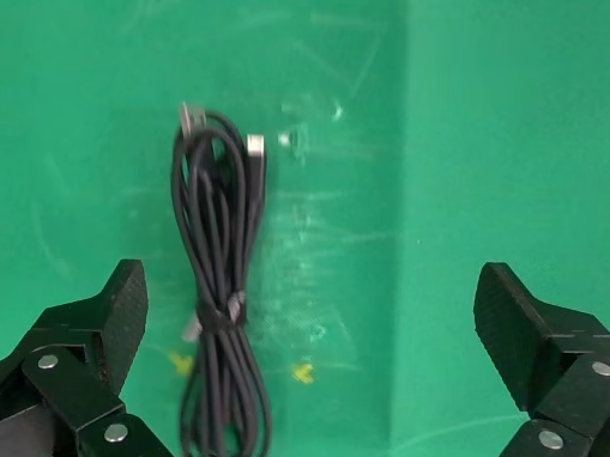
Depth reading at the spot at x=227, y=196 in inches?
9.4
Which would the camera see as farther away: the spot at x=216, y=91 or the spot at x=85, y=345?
spot at x=216, y=91
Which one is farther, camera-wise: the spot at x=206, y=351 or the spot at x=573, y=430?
spot at x=206, y=351
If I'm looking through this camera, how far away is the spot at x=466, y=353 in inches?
10.3
